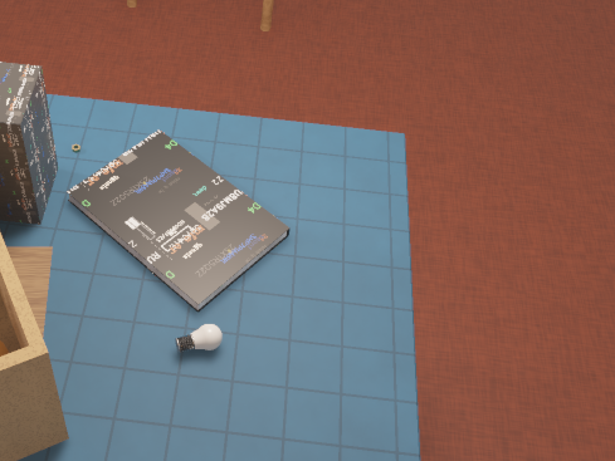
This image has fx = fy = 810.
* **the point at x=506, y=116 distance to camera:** 212.7cm
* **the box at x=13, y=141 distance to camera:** 81.9cm
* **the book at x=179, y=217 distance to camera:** 94.1cm
